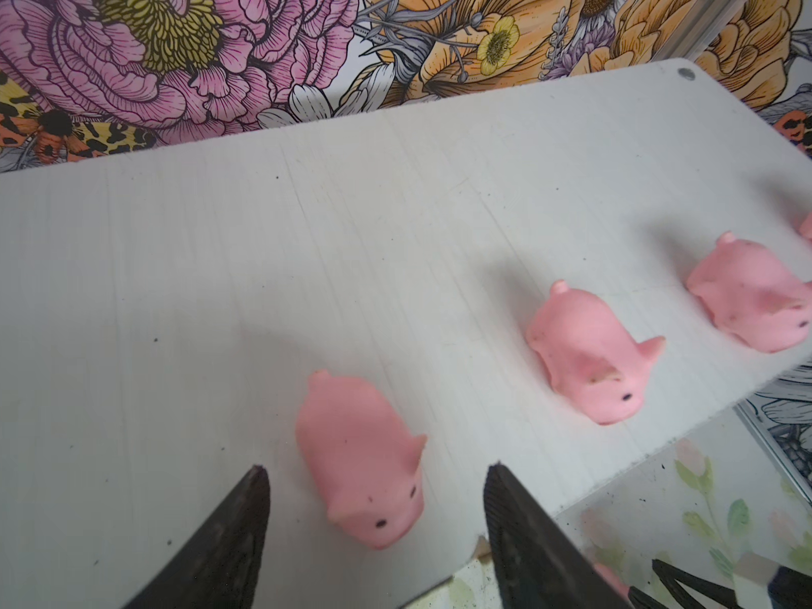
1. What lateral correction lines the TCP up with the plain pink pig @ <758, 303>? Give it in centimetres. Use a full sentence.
To line the gripper up with the plain pink pig @ <758, 303>, it needs to move 15.8 centimetres right.
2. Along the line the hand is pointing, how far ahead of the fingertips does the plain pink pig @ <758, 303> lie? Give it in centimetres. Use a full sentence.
Ignoring sideways offset, the plain pink pig @ <758, 303> is ahead of the fingertips along the approach axis by 6.1 centimetres.
